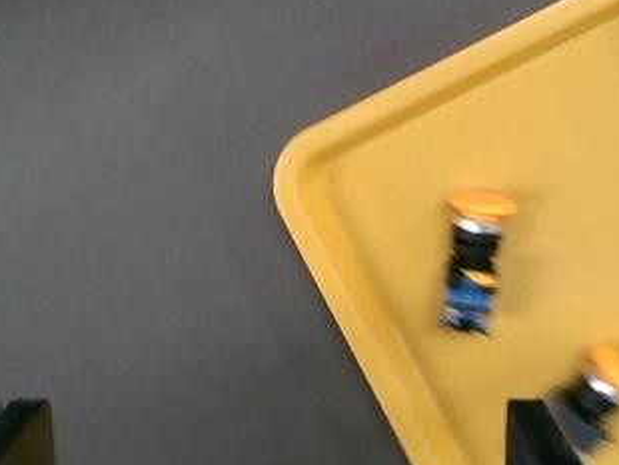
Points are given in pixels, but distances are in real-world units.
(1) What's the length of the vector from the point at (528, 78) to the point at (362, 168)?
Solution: 112 mm
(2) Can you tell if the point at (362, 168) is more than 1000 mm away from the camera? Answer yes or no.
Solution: no
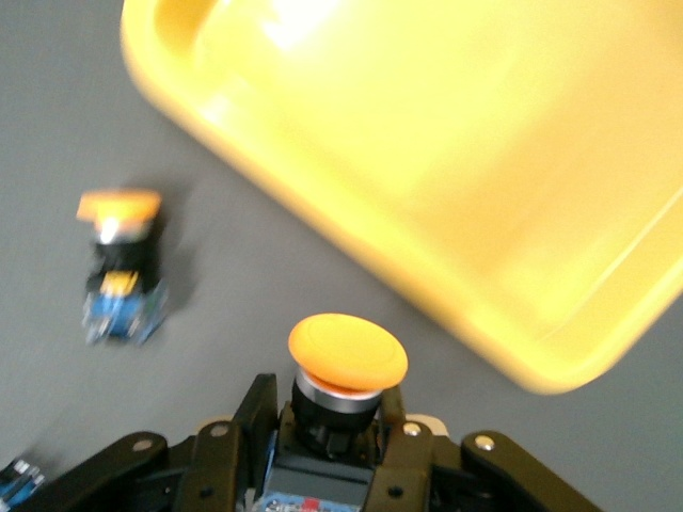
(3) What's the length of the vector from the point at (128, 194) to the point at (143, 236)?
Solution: 32 mm
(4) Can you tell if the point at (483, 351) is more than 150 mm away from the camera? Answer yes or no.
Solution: yes
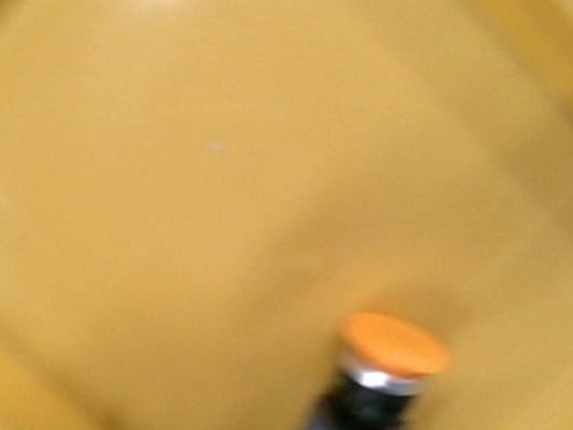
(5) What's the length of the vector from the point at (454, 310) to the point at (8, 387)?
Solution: 179 mm
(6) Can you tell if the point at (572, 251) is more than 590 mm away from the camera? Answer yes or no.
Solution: no
